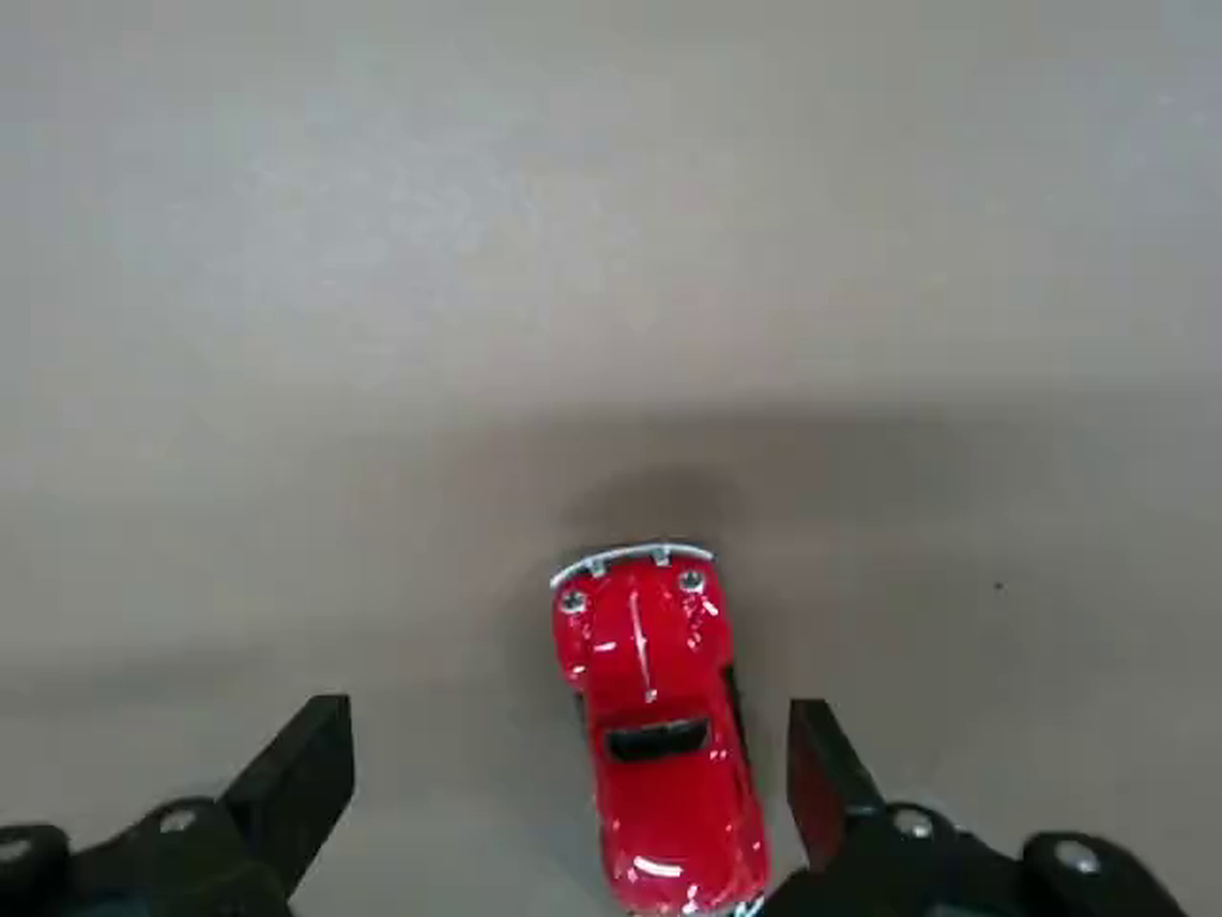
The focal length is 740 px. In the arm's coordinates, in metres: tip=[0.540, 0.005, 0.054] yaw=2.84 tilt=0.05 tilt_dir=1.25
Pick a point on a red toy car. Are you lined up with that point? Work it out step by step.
Red toy car: pixel (638, 616)
Going straight down, the gripper lands at: (583, 649)
Offset right in the image ≈ 0.014 m
Offset up in the image ≈ 0.009 m
Image right, in the arm's axes = (cos(yaw), sin(yaw)) = (cos(2.84), sin(2.84)) = (-0.955, 0.297)
Image up, in the arm's axes = (-sin(yaw), cos(yaw)) = (-0.297, -0.955)
Move = offset right × image right + offset up × image up = 0.014 × (-0.955, 0.297) + 0.009 × (-0.297, -0.955) = (-0.016, -0.004) m
Target = tip + move = (0.540, 0.005) + (-0.016, -0.004) = (0.524, 0.001) m
Distance to move = √((-0.016)² + (-0.004)²) = 0.016 m
Lined up (within 0.02 m)? 0.016 < 0.02, so yes
